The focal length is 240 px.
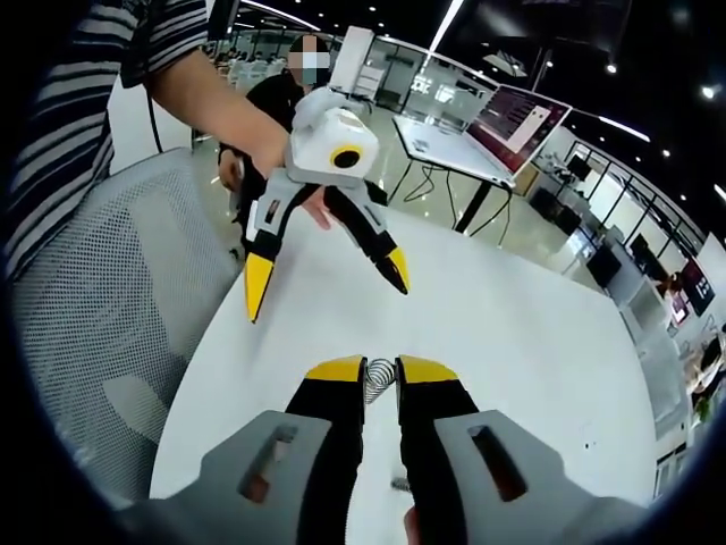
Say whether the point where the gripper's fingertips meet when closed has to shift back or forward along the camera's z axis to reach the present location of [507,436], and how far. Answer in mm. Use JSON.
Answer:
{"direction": "back", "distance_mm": 81}

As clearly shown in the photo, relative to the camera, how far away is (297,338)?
247mm

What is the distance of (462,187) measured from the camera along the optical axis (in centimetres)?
277.0

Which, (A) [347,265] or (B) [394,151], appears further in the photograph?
(B) [394,151]

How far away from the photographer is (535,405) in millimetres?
257

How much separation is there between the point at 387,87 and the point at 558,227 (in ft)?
14.625

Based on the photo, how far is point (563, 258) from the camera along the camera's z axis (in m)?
2.726

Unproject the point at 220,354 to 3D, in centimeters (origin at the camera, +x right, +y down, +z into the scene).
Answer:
(-15.7, 9.7, 19.6)

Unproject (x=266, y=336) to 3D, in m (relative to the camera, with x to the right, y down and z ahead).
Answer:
(-0.117, 0.083, 0.234)

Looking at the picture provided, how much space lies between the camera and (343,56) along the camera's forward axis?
10.940ft

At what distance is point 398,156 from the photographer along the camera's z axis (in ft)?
9.568

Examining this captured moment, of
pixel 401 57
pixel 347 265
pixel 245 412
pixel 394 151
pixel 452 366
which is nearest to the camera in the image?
pixel 245 412

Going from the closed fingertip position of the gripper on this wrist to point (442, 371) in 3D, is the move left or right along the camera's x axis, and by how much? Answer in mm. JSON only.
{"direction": "right", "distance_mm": 25}

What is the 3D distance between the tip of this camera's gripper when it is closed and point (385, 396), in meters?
0.132

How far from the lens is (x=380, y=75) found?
374.8 centimetres

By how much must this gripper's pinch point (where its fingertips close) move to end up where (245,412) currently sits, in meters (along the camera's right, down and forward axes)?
(-0.122, 0.079, 0.040)

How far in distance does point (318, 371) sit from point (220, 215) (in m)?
1.556

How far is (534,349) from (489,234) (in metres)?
2.148

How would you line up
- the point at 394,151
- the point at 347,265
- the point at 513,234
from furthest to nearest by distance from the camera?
1. the point at 394,151
2. the point at 513,234
3. the point at 347,265

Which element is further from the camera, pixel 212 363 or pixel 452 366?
pixel 452 366

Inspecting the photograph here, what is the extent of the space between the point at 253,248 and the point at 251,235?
0.012 m

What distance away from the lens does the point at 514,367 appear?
307mm

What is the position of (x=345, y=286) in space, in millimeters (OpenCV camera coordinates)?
(-39, 36, 329)

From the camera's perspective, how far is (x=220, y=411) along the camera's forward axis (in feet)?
0.508

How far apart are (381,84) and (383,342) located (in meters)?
5.115

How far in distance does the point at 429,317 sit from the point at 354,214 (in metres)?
0.190

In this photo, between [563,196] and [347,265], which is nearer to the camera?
[347,265]
